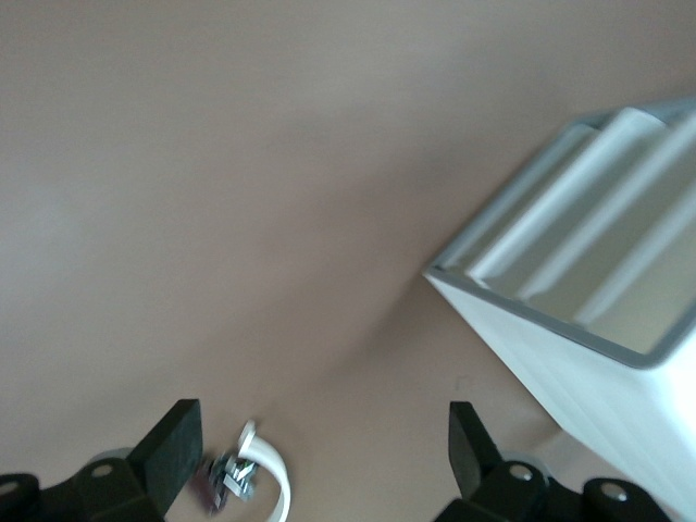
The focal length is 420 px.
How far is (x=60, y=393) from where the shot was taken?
0.418m

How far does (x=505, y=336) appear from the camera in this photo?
44.4 centimetres

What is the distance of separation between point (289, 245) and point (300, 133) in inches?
4.64

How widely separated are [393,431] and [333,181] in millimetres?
326

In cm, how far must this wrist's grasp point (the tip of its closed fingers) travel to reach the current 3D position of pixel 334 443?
39.1

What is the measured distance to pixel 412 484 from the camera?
570 millimetres

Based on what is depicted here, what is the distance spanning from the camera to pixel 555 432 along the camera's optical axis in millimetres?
630

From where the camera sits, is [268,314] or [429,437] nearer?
[268,314]

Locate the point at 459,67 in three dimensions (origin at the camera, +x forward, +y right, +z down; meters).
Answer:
(0.473, 0.122, -0.223)

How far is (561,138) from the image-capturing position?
0.512 m

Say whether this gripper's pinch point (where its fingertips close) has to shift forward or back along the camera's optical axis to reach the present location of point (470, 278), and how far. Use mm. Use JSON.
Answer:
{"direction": "forward", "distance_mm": 272}

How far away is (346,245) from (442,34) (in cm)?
25.4

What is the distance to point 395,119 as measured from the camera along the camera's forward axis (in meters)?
0.463

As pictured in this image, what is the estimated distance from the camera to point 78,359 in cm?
41.6

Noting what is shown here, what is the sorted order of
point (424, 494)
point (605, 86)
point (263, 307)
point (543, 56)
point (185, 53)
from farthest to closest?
point (424, 494), point (605, 86), point (543, 56), point (263, 307), point (185, 53)

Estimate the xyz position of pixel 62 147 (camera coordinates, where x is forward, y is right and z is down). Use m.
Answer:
(0.377, -0.261, -0.107)

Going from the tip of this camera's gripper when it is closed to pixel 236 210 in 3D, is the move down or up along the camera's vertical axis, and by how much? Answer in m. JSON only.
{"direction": "up", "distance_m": 0.119}

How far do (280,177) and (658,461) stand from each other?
448 mm

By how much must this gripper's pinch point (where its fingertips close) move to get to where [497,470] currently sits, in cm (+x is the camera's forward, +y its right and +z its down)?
(-5.9, 4.7, -1.1)

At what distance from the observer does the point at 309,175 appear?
448 mm

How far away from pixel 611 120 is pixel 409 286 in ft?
0.933

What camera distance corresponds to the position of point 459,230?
0.515 metres

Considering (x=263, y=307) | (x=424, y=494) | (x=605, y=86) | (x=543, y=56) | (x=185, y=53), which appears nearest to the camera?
(x=185, y=53)

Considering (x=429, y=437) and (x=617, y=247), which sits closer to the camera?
(x=617, y=247)

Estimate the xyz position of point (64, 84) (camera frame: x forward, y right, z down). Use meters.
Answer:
(0.369, -0.253, -0.160)

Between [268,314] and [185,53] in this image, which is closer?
[185,53]

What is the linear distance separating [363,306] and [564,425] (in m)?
0.340
